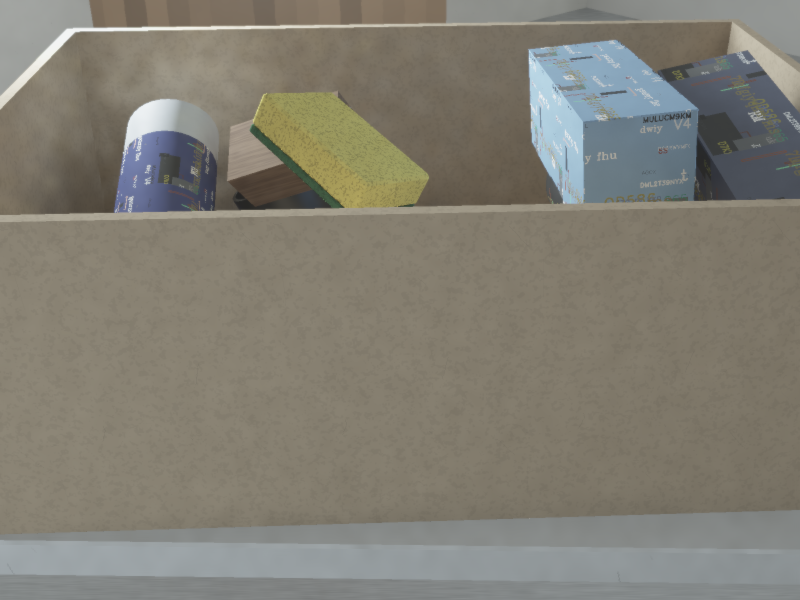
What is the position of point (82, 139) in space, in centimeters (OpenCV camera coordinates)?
(-28.3, -14.3, 86.6)

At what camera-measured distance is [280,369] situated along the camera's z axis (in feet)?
1.865

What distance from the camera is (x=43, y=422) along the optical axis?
0.581m

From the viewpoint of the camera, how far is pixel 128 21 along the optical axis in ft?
6.545

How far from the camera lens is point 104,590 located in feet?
4.947

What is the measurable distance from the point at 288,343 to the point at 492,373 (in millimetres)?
121

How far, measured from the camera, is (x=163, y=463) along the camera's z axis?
600mm

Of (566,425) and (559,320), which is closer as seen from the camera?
(559,320)

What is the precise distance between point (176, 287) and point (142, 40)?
402 millimetres

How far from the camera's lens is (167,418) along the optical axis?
0.583m

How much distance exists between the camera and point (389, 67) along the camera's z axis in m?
0.878

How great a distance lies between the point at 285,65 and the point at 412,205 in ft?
0.860

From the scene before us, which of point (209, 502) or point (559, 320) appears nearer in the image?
point (559, 320)

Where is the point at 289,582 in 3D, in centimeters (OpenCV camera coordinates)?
(-17.3, 44.2, 152.0)

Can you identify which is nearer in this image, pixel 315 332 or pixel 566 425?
pixel 315 332

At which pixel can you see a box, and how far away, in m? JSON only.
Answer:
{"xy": [610, 126], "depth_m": 0.587}

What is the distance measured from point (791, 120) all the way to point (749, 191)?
3.42 inches

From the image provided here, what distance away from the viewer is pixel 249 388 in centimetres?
57.4
